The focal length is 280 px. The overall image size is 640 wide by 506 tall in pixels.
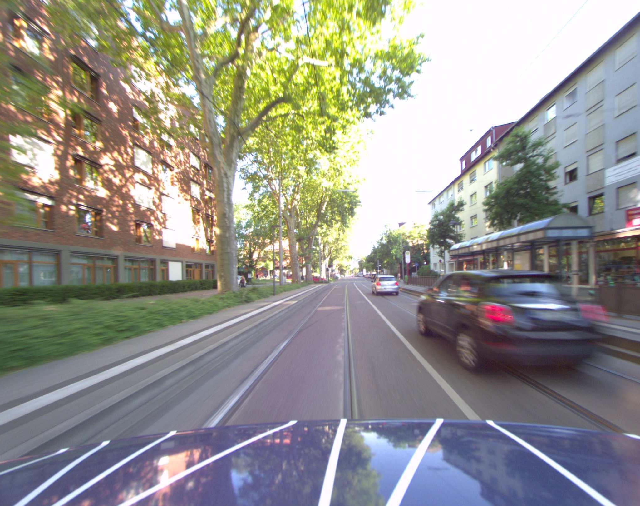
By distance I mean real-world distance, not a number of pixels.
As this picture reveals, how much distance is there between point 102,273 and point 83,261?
54.1 inches

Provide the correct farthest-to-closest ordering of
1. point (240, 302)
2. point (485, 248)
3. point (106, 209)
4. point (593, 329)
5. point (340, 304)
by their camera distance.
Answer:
point (106, 209) → point (340, 304) → point (240, 302) → point (485, 248) → point (593, 329)

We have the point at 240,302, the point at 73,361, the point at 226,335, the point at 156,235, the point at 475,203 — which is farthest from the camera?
the point at 475,203

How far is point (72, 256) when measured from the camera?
18.9 metres

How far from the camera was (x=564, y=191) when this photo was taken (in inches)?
790

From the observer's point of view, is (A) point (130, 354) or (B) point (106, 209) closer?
(A) point (130, 354)

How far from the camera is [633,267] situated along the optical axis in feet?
49.4

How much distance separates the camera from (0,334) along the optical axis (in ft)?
15.4

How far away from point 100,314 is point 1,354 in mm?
2227

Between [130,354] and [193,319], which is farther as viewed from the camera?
[193,319]

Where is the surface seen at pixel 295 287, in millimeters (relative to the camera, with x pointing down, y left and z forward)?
(3268, 2095, 26429)

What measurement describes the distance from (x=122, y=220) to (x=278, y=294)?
43.0ft

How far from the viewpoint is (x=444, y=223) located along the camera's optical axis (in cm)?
3352

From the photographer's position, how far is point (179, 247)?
2970 centimetres

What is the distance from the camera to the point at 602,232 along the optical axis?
54.6 feet

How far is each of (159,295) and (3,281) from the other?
28.7 ft

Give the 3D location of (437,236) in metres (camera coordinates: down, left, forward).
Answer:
(-1.87, -14.32, 33.45)

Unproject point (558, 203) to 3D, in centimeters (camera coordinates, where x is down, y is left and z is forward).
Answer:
(-304, -1494, 1681)

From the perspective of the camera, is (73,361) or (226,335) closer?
(73,361)

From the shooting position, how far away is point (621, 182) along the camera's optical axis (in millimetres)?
15649

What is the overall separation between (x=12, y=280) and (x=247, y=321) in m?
15.1

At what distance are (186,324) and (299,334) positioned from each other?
3149 mm

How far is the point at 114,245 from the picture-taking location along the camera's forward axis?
21.7 m
